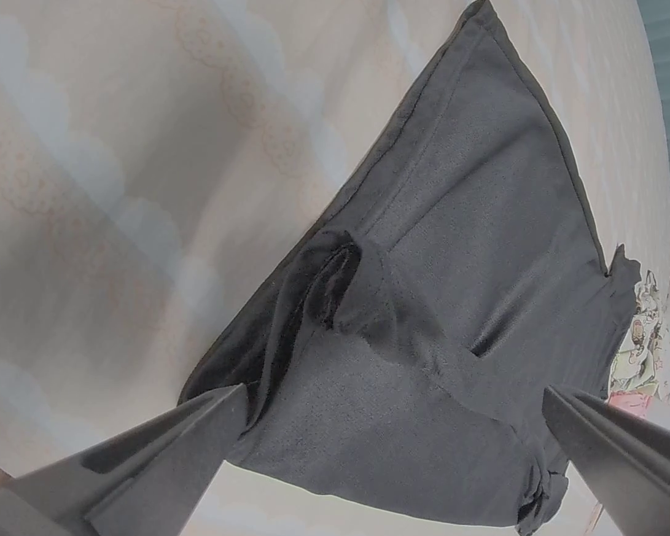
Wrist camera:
Q: Do you think the spot at pixel 443,432 or the spot at pixel 449,107 is closer to the camera?
A: spot at pixel 449,107
Q: distance from the spot at pixel 443,432 to the spot at pixel 647,203, in m? Leave out the unit.
A: 0.771
Q: Could you check which is nearer to the camera, the spot at pixel 647,203 or the spot at pixel 250,47?
A: spot at pixel 250,47
Q: Which one is more in the foreground, the spot at pixel 245,104 or the spot at pixel 562,266?
A: spot at pixel 245,104
Q: So how far away from us is the spot at pixel 225,276 in this picture, in m? Leave out the unit.
A: 0.121
